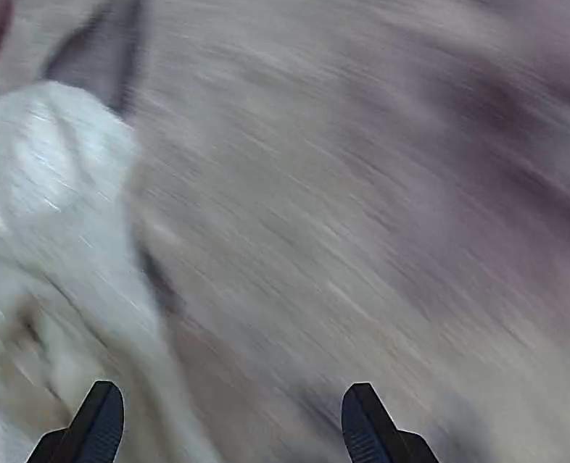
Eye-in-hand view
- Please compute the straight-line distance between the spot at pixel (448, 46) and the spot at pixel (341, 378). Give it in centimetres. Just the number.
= 11.6
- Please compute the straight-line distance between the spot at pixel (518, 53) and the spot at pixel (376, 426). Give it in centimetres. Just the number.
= 9.8
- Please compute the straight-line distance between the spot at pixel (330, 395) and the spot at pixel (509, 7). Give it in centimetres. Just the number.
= 14.3
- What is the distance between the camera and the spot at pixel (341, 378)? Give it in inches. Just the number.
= 6.2
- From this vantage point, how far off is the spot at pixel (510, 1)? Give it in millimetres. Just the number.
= 95
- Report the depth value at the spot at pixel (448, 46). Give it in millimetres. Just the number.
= 109
